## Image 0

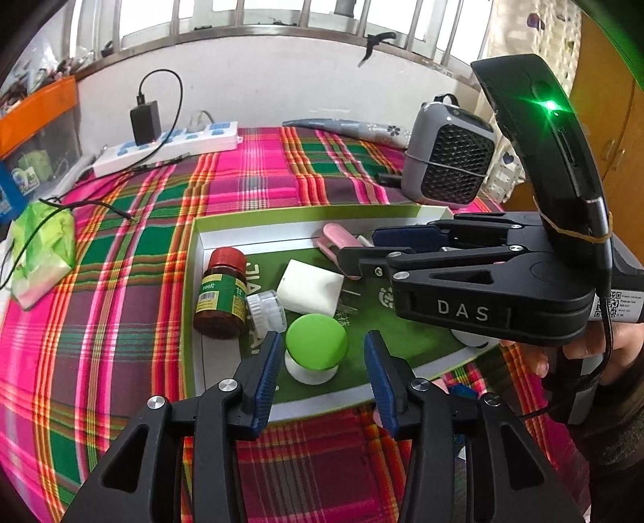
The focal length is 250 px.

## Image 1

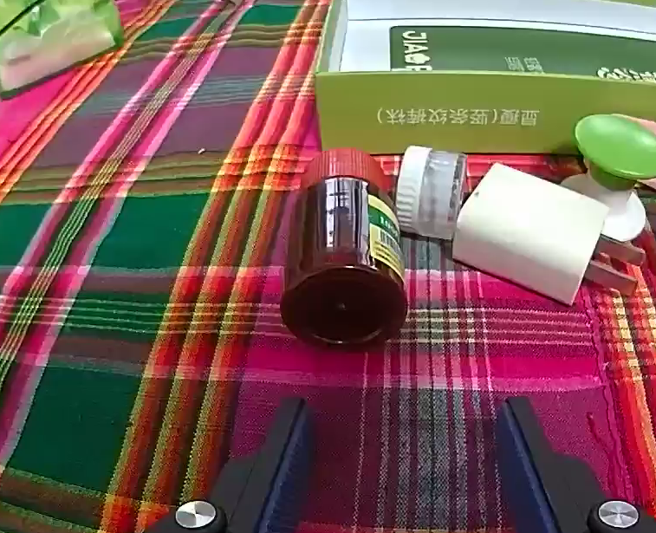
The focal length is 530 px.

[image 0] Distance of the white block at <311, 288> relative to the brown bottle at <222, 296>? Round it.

Roughly 0.06 m.

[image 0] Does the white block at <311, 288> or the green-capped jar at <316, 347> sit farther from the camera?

The white block.

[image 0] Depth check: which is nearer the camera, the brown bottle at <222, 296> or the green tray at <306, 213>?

The brown bottle.

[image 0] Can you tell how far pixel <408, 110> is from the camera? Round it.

Roughly 0.55 m.

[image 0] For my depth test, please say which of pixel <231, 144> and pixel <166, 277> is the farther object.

Pixel <231, 144>.

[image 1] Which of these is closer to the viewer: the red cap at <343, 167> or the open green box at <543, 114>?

The red cap.

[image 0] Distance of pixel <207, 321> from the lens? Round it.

Roughly 0.13 m.

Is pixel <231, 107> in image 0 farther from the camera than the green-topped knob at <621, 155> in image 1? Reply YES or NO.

YES.

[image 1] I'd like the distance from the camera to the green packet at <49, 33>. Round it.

Roughly 0.28 m.

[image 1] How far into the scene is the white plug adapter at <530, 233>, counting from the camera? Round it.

Roughly 0.14 m.

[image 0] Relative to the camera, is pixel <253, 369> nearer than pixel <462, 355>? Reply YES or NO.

YES.

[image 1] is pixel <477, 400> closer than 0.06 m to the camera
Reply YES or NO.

NO.

